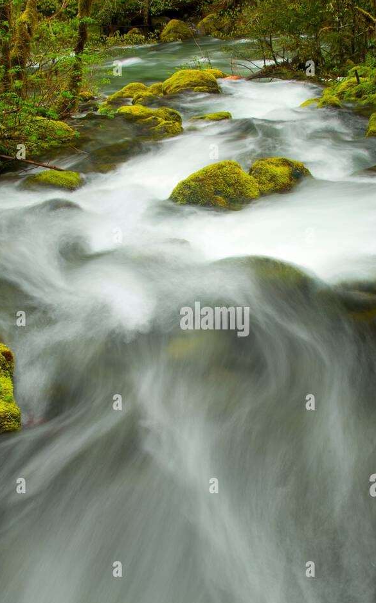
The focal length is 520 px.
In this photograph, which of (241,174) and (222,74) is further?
(222,74)

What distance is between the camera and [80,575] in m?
3.07

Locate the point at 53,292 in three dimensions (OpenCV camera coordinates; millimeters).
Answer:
(-1490, -86, 5930)

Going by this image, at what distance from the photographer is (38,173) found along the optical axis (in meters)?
8.75

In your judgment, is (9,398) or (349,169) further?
(349,169)

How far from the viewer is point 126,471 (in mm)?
3781

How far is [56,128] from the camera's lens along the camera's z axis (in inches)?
349

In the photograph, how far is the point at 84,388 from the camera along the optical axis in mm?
4630

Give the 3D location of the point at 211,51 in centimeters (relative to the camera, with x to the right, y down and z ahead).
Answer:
(96, -973, 2140)

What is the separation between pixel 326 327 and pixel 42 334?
2802 millimetres

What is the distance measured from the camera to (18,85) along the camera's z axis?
7.56 m

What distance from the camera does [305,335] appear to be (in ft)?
16.7

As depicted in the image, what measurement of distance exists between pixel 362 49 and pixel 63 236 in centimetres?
1102

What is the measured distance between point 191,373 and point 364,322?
1762 millimetres

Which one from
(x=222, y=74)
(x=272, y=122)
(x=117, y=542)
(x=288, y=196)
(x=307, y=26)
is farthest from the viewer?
(x=222, y=74)

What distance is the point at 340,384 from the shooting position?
14.8ft

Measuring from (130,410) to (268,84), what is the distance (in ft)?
43.1

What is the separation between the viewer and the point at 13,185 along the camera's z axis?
8.32 metres

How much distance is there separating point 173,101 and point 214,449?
12.0 meters

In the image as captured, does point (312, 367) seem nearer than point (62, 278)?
Yes

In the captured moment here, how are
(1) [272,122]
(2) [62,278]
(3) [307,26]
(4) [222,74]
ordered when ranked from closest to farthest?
(2) [62,278] → (1) [272,122] → (3) [307,26] → (4) [222,74]

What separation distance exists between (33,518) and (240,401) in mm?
1811

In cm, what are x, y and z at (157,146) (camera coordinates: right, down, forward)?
(-57, -298, 1053)
